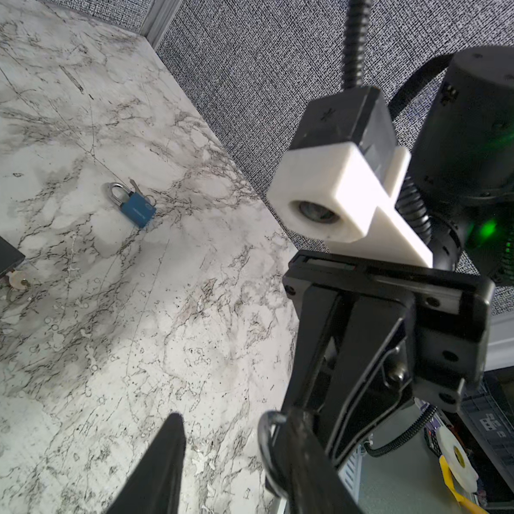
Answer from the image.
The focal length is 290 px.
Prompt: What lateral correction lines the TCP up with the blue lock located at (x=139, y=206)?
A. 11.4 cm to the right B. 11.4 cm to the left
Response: B

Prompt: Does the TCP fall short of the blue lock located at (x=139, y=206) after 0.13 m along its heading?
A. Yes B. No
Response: A

